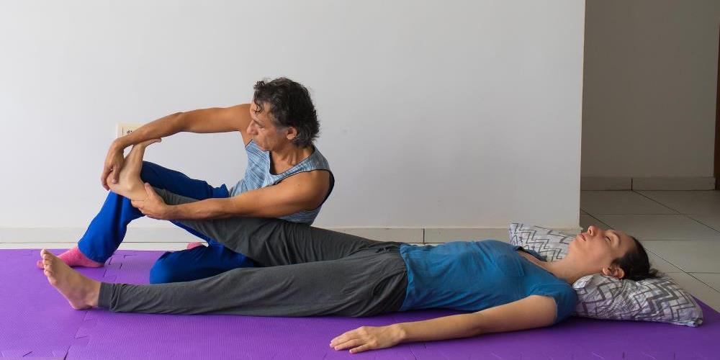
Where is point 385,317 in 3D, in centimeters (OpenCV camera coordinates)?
(9, 46, 266)

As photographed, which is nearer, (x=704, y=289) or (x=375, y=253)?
(x=375, y=253)

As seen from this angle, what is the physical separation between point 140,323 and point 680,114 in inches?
172

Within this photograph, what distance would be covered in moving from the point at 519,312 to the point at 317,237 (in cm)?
79

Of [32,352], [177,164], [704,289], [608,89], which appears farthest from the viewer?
[608,89]

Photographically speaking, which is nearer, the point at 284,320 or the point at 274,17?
the point at 284,320

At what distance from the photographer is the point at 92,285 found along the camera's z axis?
2541mm

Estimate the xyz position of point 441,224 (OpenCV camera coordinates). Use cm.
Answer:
(42, 23, 416)

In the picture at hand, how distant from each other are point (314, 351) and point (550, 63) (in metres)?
2.35

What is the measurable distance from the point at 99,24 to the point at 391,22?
141 cm

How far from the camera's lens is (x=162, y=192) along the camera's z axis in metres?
2.81

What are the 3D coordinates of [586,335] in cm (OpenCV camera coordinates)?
(73, 50, 257)

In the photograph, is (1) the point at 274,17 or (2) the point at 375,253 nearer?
(2) the point at 375,253

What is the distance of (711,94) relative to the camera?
5562 millimetres

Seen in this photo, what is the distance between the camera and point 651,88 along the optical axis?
5535 mm

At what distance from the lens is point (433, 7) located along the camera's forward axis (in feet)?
13.1

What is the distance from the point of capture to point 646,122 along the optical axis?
557cm

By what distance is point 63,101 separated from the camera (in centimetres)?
385

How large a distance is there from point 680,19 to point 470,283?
12.0 feet

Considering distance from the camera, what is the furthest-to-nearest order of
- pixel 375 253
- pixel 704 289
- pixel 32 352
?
1. pixel 704 289
2. pixel 375 253
3. pixel 32 352

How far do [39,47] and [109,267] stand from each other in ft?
4.35

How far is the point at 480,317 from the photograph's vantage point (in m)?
2.44

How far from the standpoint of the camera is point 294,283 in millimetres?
2564
